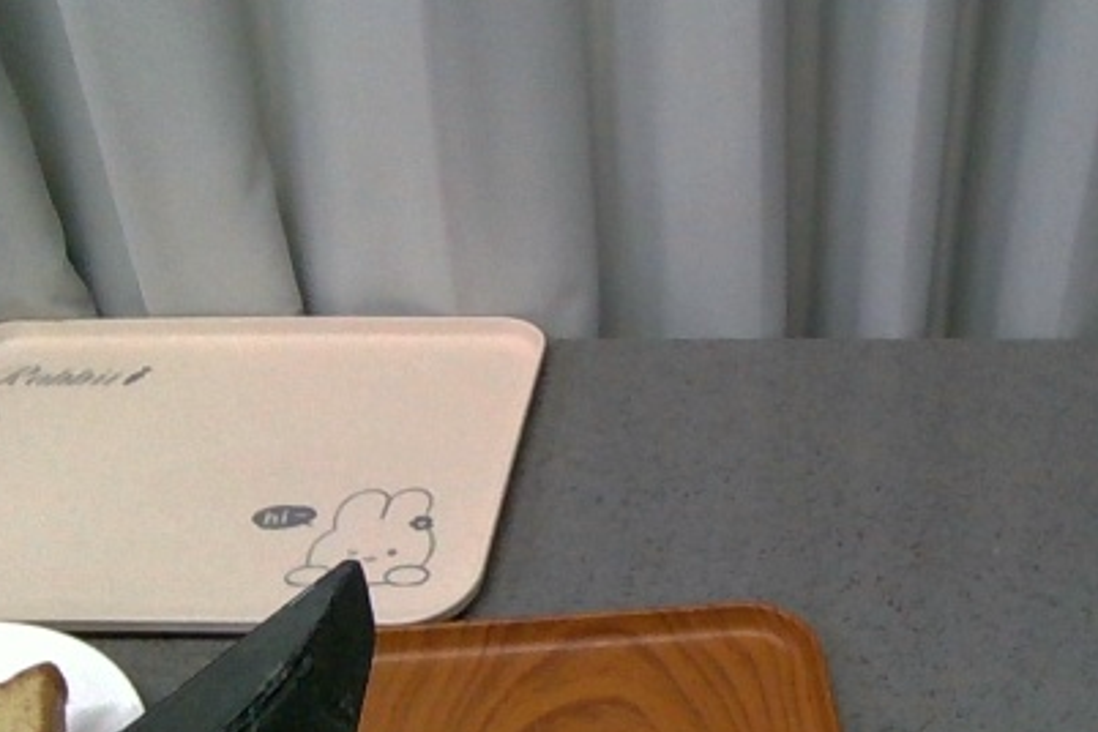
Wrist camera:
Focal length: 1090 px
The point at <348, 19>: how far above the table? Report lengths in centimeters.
20.9 cm
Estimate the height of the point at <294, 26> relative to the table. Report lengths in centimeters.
20.2 cm
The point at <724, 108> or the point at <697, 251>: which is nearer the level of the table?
the point at <697, 251>
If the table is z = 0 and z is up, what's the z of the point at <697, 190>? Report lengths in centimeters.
10.0 cm
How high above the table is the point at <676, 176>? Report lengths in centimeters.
10.8 cm
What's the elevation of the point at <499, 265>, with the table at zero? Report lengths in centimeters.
5.4 cm
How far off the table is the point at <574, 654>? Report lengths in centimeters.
0.0 cm
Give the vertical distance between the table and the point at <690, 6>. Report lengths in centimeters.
21.1 cm
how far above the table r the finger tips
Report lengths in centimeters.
27.8 cm
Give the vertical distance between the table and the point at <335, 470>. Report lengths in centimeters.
0.0 cm
